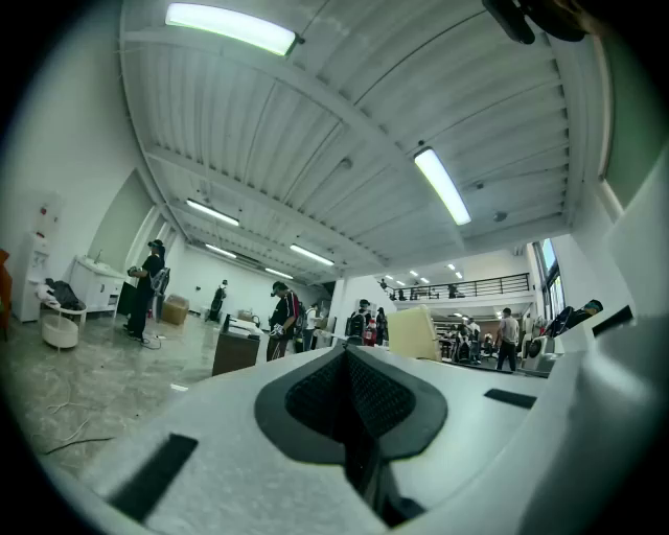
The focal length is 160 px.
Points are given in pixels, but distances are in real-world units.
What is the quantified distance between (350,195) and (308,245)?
2.11 metres

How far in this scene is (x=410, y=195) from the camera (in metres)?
1.96

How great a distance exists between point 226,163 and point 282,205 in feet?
3.68

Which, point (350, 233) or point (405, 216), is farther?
point (350, 233)

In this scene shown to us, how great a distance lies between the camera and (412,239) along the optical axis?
2.94 metres

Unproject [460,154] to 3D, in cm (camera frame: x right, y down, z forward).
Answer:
(125.7, -119.1, 119.8)

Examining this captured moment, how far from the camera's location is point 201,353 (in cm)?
201.2

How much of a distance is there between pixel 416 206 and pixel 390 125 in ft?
4.06

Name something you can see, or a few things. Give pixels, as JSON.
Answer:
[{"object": "container", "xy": [413, 332]}]

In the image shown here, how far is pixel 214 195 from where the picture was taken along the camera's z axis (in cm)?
250.7

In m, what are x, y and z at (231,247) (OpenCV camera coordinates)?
(-3.701, -0.709, 4.775)

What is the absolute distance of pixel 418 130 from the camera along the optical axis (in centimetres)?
112.1

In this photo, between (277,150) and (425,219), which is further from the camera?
(425,219)

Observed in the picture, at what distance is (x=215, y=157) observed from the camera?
1.67 m

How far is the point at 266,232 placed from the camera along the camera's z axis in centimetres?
373.6

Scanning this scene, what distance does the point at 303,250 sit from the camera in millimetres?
3559

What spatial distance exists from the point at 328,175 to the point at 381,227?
1346 mm

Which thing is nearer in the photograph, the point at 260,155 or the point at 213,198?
the point at 260,155
